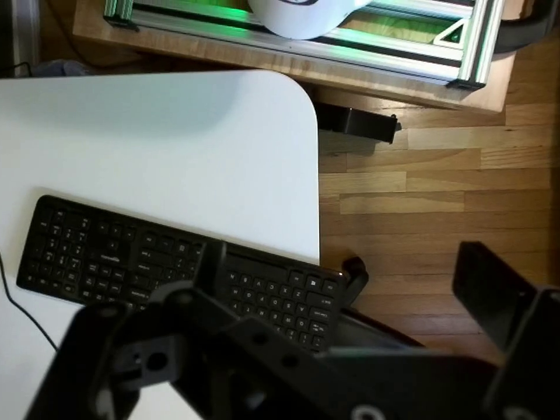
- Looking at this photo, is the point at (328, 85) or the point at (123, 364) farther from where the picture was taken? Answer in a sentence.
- The point at (328, 85) is farther.
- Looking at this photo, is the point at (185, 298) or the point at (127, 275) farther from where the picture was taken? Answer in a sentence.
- The point at (127, 275) is farther.
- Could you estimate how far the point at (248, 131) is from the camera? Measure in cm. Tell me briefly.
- Estimated at 59.8 cm.
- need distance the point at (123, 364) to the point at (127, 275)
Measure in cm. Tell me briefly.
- Somewhere around 52.4 cm.
